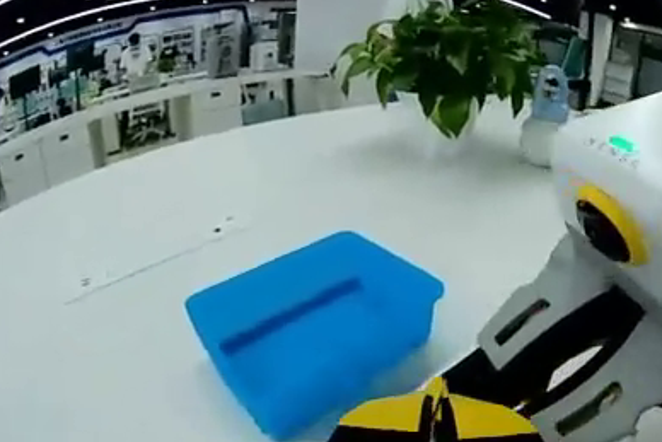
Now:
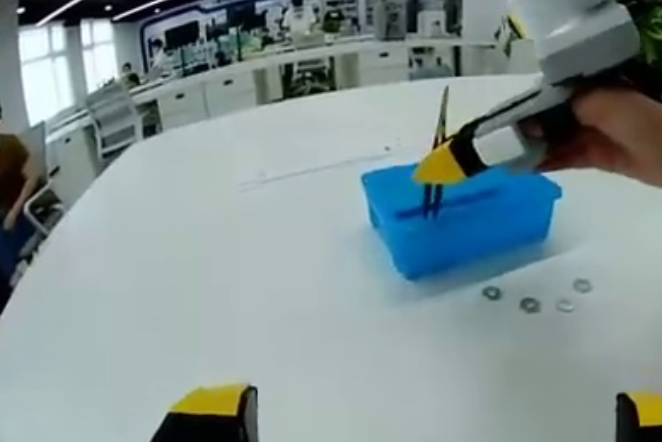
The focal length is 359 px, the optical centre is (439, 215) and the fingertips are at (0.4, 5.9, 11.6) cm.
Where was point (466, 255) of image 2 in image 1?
[338, 391]
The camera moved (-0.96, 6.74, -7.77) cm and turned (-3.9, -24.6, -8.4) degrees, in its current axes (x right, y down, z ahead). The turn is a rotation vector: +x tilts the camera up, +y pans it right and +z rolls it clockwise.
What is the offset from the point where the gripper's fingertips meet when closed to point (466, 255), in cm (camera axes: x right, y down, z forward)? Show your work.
Same point in image 1: (338, 391)
Lens distortion: too large to triangulate
Estimated depth ≈ 31.4 cm
Right of the camera = (x - centre x) · depth / focal length = (466 - 439) · 31.4 / 359 = 2.4 cm
Down from the camera = (y - centre y) · depth / focal length = (255 - 215) · 31.4 / 359 = 3.5 cm
Offset = (right, down, depth) - fingertips = (2.4, 3.5, 31.4) - (0.4, 5.9, 11.6) = (2.0, -2.4, 19.8) cm
Would the fingertips close on that exact spot? no
